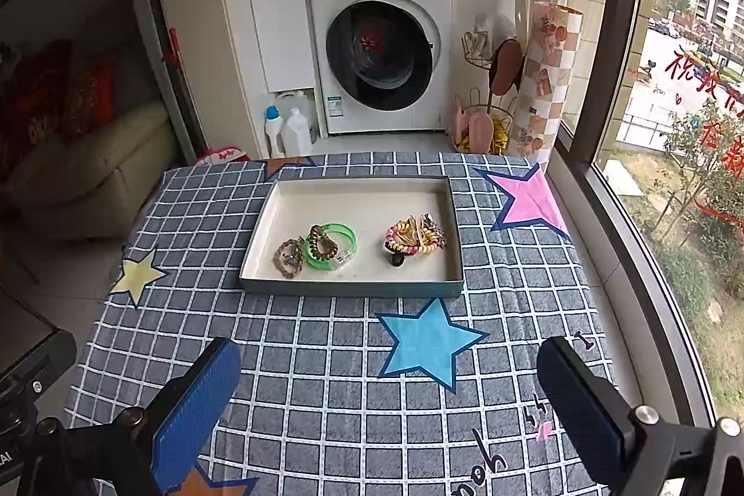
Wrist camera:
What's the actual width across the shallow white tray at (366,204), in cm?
30 cm
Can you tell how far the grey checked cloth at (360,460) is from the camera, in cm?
31 cm
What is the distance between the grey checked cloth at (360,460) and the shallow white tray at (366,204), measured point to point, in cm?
38 cm
